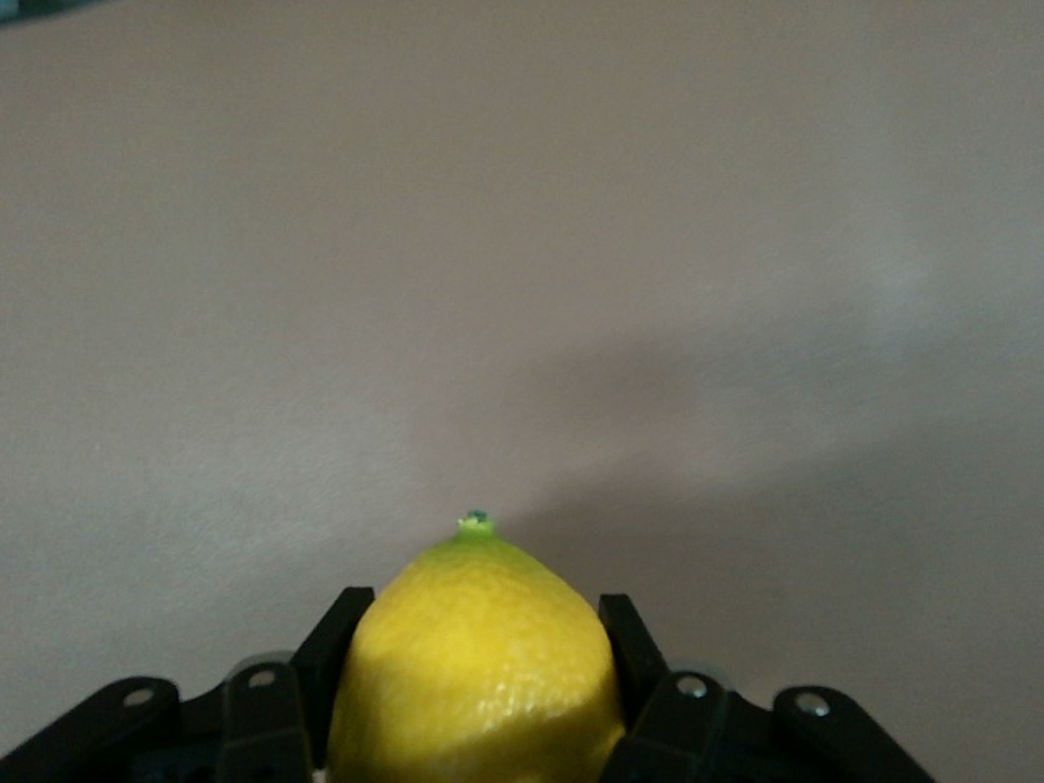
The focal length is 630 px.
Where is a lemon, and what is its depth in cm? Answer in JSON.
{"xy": [480, 676], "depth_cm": 11.1}
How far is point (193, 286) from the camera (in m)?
0.233
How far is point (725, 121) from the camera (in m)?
0.237
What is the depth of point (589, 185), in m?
0.235
